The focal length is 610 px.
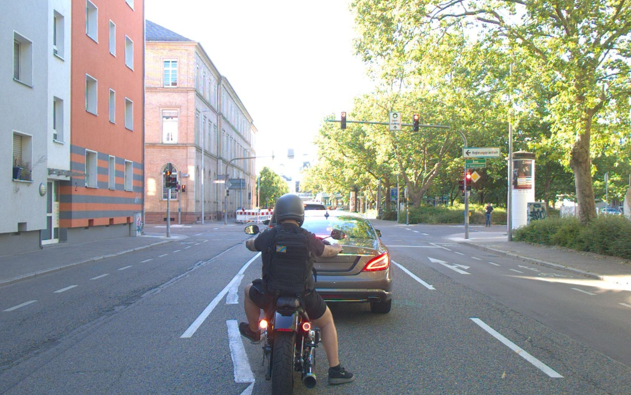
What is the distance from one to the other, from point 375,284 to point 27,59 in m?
15.3

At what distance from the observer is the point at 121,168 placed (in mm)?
27745

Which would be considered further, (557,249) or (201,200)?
(201,200)

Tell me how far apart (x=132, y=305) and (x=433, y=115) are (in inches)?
1724

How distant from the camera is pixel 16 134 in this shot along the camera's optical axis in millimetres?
18027

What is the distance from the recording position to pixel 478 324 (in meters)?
8.07

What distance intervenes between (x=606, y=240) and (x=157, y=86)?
1495 inches

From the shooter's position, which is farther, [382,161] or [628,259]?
[382,161]

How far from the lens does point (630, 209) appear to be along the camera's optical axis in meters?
18.0

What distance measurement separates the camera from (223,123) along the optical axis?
206ft

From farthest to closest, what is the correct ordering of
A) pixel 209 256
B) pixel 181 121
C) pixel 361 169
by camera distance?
pixel 361 169 > pixel 181 121 > pixel 209 256

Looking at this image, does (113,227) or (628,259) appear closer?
(628,259)

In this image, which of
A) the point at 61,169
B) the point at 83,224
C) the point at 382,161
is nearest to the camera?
the point at 61,169

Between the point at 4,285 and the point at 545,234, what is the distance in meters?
18.4

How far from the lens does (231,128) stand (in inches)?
2718

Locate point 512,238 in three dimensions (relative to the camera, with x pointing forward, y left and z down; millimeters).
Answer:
(26532, -8577, 1697)

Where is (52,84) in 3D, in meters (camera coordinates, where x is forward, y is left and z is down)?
(20.36, 8.71, -3.56)

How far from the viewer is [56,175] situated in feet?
67.5

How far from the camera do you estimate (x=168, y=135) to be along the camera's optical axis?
48.9 meters

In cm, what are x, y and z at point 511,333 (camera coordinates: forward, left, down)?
(757, -243, 160)

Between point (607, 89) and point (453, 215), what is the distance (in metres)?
31.8

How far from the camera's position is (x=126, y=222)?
28.3m

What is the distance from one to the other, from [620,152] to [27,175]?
19.7 metres
